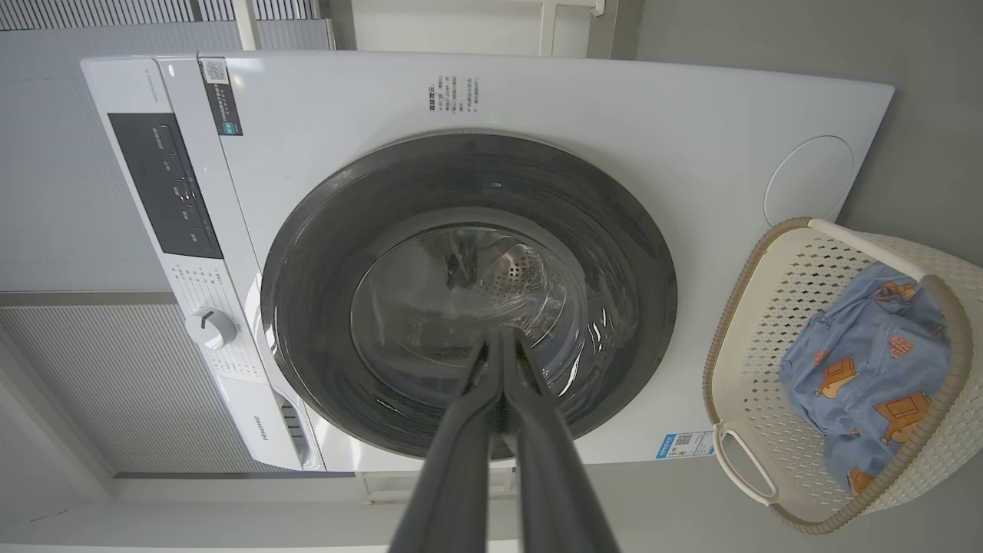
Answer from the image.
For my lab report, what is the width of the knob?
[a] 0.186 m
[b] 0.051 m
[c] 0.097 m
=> [b] 0.051 m
